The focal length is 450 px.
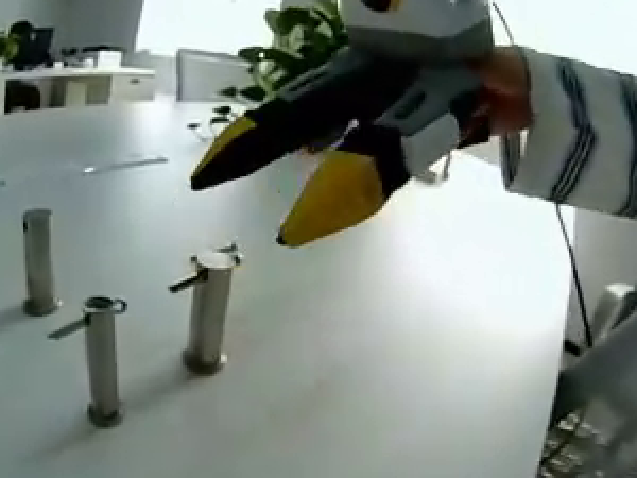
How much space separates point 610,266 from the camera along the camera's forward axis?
79.91 inches

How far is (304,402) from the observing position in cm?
23.3

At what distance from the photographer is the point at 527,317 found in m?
0.43

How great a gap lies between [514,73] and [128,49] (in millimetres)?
4590

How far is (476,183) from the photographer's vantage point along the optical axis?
1212mm

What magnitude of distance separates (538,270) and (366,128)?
50.2cm

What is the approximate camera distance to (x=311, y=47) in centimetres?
88.2

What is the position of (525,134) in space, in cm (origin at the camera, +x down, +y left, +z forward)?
(-7.3, -13.3, 26.6)

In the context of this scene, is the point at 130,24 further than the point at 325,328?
Yes

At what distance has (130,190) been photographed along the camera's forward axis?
486 mm

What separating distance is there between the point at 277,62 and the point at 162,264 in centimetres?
65.8

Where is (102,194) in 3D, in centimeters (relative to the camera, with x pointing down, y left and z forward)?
(-5.9, 23.5, 45.8)

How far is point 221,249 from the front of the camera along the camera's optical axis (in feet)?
1.25

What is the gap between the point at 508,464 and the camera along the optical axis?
0.730 feet

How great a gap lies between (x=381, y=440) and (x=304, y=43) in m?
0.87

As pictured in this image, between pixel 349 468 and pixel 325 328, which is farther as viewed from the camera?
pixel 325 328

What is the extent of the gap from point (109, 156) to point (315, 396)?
0.53m

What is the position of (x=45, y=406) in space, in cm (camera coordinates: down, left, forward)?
(7.6, 13.3, 17.8)

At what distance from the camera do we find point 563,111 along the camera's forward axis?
241 mm

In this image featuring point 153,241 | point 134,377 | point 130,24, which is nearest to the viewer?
point 134,377

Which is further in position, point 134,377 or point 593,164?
point 593,164

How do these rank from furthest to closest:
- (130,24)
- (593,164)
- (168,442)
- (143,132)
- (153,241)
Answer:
(130,24), (143,132), (153,241), (593,164), (168,442)

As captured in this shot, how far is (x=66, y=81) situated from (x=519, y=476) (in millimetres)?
3939
